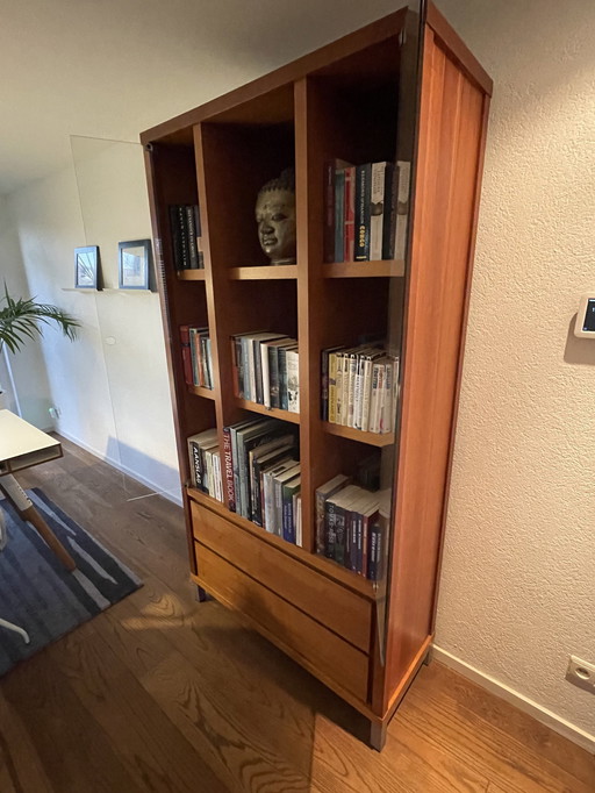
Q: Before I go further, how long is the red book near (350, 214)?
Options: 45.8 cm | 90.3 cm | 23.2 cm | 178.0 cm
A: 23.2 cm
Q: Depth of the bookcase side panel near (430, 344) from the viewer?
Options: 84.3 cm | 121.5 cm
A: 121.5 cm
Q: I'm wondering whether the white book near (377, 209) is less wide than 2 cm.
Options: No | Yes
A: No
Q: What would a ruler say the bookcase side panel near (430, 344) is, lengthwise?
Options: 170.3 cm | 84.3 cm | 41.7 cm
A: 170.3 cm
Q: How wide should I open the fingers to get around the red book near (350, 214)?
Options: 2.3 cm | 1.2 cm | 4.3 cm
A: 2.3 cm
